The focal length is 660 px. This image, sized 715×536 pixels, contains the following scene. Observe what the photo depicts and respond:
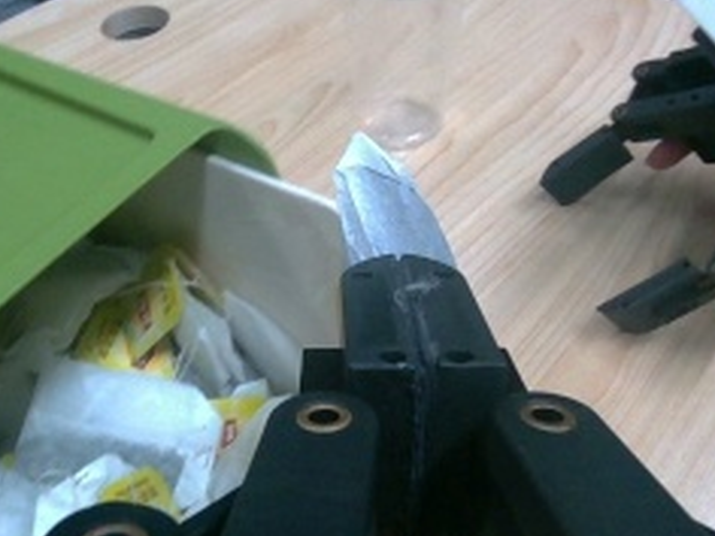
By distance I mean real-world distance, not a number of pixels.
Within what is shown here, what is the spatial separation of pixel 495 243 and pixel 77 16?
1.216ft

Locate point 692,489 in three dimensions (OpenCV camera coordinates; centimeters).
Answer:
(12.1, 8.0, 23.8)

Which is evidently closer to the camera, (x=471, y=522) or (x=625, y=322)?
(x=471, y=522)

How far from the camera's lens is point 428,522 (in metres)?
0.08

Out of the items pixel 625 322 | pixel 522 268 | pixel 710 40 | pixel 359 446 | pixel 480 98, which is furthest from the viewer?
pixel 480 98

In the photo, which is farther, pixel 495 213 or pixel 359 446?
pixel 495 213

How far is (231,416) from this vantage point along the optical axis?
0.20m

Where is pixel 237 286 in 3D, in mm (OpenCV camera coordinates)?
(-39, 6, 214)

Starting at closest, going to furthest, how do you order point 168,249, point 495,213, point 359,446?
point 359,446
point 168,249
point 495,213

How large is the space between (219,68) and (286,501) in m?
0.42

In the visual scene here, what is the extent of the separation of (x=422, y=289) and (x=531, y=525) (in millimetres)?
44

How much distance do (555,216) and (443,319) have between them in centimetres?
25.8

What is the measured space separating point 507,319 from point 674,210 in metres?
0.11

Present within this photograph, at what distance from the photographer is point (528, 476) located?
6.5cm

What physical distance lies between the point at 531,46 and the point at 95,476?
37.7 cm

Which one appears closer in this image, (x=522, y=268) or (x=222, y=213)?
(x=222, y=213)

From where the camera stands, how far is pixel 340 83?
0.42 meters

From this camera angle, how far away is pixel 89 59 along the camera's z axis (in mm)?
452

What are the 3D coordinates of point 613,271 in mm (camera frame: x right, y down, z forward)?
(118, 2, 307)

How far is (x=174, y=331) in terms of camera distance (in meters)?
0.21

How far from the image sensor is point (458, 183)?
13.84 inches

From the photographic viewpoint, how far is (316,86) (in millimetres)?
417

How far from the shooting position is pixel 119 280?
0.21 m
